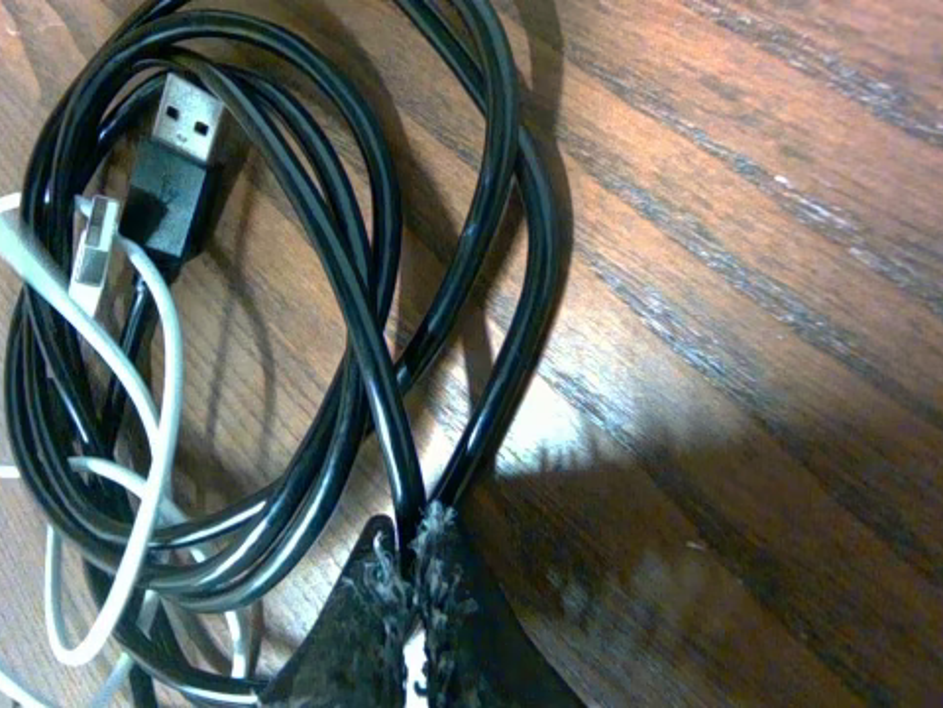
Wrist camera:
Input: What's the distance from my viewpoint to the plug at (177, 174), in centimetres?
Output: 11.8 cm
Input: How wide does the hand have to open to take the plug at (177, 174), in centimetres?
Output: 1.6 cm
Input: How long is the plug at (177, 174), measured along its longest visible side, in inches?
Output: 1.3 in
